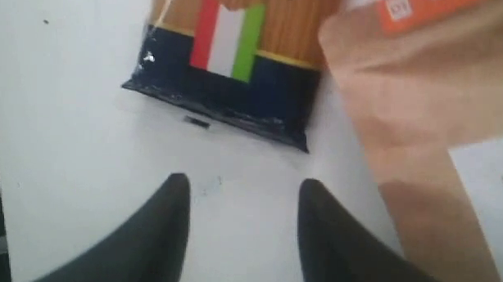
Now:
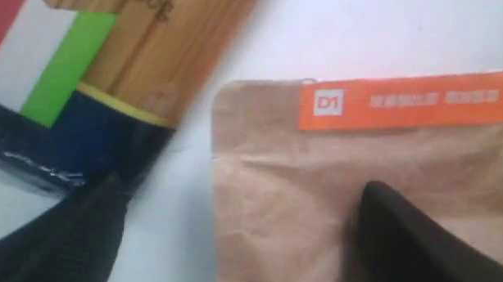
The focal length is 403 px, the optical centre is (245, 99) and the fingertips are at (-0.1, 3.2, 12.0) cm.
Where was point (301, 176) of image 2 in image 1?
[400, 67]
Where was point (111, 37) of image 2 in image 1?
[267, 17]
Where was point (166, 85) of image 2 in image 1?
[307, 39]
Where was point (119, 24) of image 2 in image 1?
[268, 8]
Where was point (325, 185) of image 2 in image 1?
[421, 69]
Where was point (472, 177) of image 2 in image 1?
out of view
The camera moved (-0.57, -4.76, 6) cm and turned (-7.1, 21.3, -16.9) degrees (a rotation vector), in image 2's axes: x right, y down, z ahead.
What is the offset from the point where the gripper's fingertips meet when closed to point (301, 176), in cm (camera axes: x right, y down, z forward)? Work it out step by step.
Same point in image 1: (400, 67)
Lens distortion: small
Without the rotation = (400, 67) rotated by (7.1, -21.3, 16.9) degrees = (255, 43)
Parallax in y = 43 - 176 = -133 px
Pixels from centre = 43 - 99 = -56 px
Depth = (focal length × move down - pixels from centre × move ahead) / parallax = (403 × (-4.76) - (-56) × 6) / (-133) = (-1918.28 - (-336)) / (-133) = -1582.28 / (-133) = 11.9 cm
Right of the camera = (x - centre x) × depth / focal length = (301 - 245) × 11.9 / 403 = 1.7 cm
Down from the camera = (y - centre y) × depth / focal length = (176 - 99) × 11.9 / 403 = 2.3 cm
From the fingertips = (right, down, depth) - fingertips = (1.7, 2.3, 11.9) - (-0.1, 3.2, 12.0) = (1.8, -0.9, -0.1) cm
If I closed now, would that point be between the fingertips? yes
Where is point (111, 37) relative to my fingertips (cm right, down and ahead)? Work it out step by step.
Same point in image 1: (267, 17)
Lens distortion: small
Without the rotation = (267, 17) rotated by (7.1, -21.3, 16.9) degrees = (146, -53)
Parallax in y = -53 - 37 = -90 px
Pixels from centre = -53 - 99 = -152 px
Depth = (focal length × move down - pixels from centre × move ahead) / parallax = (403 × (-4.76) - (-152) × 6) / (-90) = (-1918.28 - (-912)) / (-90) = -1006.28 / (-90) = 11.2 cm
Right of the camera = (x - centre x) × depth / focal length = (111 - 245) × 11.2 / 403 = -3.7 cm
Down from the camera = (y - centre y) × depth / focal length = (37 - 99) × 11.2 / 403 = -1.7 cm
From the fingertips = (right, down, depth) - fingertips = (-3.7, -1.7, 11.2) - (-0.1, 3.2, 12.0) = (-3.6, -4.9, -0.8) cm
If I closed now, would that point be between the fingertips? no
